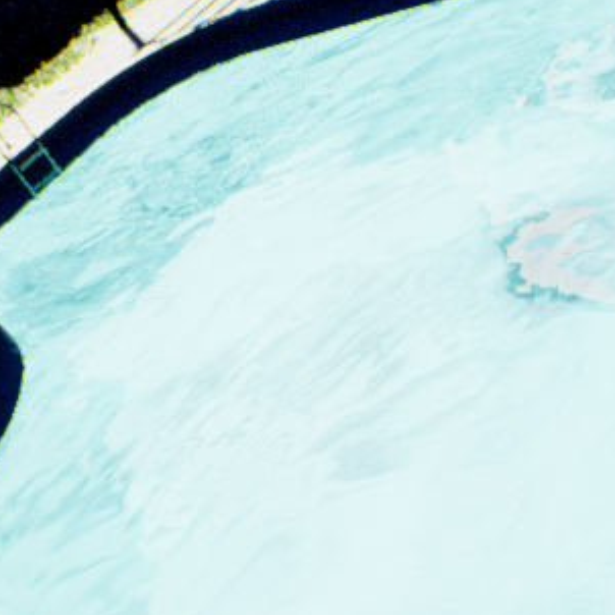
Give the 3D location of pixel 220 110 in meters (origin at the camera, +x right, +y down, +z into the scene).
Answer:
(-1.68, -3.78, 14.08)

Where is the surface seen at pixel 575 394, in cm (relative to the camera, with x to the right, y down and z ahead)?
(267, 88, 626)

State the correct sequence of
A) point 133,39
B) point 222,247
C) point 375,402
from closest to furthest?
point 375,402, point 222,247, point 133,39

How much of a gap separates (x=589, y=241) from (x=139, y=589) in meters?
6.36

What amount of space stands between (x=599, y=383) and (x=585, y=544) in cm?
180

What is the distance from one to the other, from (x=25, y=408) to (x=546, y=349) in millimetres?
5567

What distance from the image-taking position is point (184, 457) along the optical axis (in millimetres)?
8027

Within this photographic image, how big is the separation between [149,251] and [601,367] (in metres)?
9.20

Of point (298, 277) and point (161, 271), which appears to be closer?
point (298, 277)

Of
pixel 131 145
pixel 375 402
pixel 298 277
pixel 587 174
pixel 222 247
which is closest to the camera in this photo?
pixel 375 402

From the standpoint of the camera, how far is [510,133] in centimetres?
1027

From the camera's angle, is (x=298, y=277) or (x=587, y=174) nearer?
(x=587, y=174)

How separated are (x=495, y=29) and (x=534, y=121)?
62.8 inches

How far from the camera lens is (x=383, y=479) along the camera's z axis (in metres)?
6.43

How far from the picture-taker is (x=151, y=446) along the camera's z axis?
8460 millimetres

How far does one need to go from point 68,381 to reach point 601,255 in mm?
8091

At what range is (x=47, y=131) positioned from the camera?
40.4 ft

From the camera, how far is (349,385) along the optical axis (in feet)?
25.5

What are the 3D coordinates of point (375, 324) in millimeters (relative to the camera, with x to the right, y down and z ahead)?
(902, 281, 8452)

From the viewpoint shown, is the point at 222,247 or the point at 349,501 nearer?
the point at 349,501

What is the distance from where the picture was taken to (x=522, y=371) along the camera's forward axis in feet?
22.2

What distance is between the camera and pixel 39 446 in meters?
6.86

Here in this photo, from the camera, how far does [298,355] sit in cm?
865
